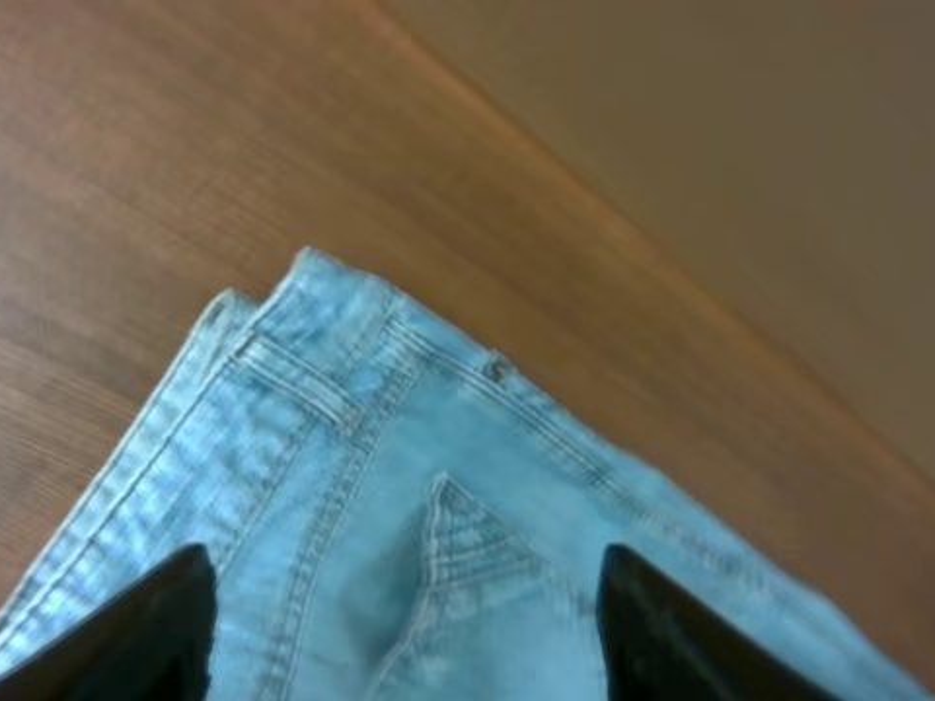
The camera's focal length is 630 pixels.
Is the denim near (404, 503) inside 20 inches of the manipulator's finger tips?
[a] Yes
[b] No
a
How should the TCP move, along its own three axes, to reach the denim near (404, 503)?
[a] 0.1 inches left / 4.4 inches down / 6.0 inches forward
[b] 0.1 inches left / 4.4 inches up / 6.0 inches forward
a
